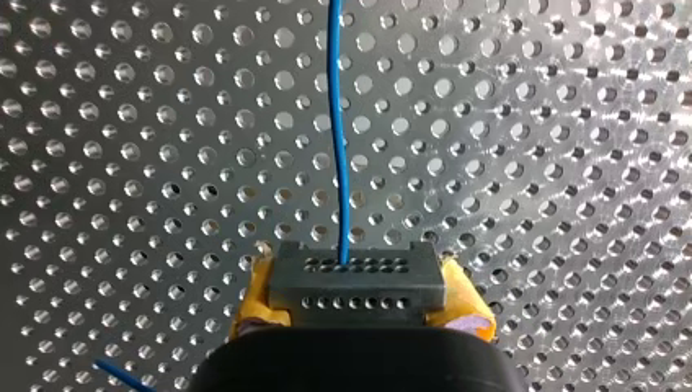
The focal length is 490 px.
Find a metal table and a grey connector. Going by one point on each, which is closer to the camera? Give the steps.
Metal table: at (570, 164), depth ~ 25.5 cm
Grey connector: at (354, 273), depth ~ 12.5 cm
Depths: 12.5 < 25.5
Closer to the camera: grey connector
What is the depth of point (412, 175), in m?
0.258
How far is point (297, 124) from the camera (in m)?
0.252
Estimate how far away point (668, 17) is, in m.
0.234
